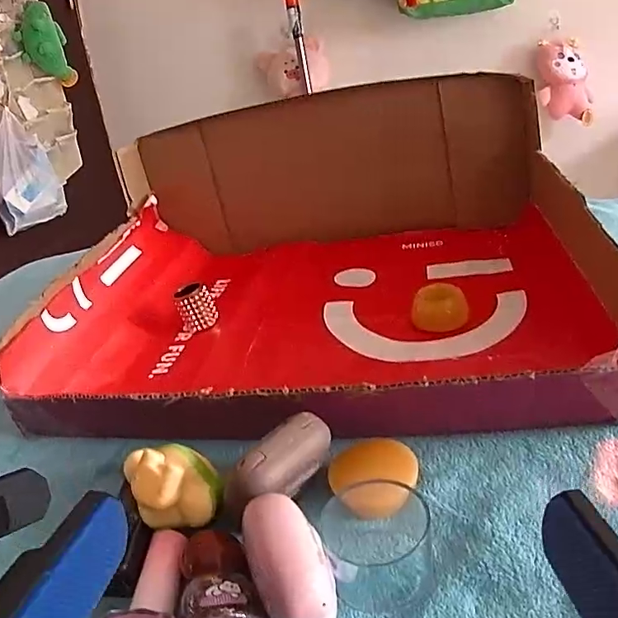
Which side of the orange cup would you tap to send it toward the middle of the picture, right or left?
right
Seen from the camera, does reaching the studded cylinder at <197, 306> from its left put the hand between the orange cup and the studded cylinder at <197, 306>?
no
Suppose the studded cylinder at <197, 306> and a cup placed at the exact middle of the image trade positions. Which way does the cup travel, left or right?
left
